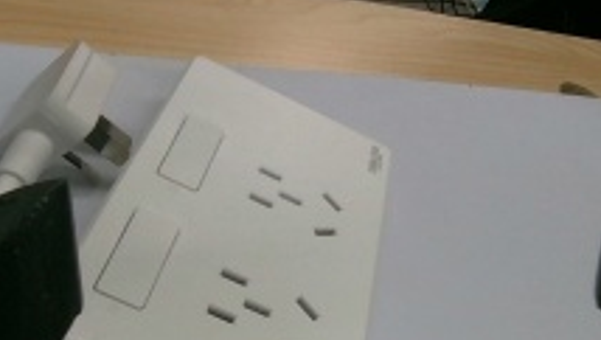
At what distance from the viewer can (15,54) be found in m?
0.224

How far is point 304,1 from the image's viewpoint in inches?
14.96

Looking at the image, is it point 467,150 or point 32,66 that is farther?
point 467,150

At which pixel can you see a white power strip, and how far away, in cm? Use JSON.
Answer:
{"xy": [242, 296], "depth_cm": 17.1}

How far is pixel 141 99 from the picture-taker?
238mm

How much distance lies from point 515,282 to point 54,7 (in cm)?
24.3

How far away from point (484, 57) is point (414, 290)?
252 mm

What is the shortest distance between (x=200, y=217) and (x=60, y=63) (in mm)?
68

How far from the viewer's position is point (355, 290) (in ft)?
0.622

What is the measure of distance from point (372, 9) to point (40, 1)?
8.43 inches

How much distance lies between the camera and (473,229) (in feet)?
0.895

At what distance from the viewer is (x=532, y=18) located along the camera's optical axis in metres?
1.478

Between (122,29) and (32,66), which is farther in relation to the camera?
(122,29)

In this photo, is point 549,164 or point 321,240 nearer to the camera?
point 321,240

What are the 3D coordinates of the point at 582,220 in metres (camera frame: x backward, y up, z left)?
(-0.314, -0.026, -0.143)

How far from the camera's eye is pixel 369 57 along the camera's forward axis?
1.224ft

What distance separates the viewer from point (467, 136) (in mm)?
318

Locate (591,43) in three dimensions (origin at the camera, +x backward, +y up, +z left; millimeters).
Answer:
(-536, 110, -251)
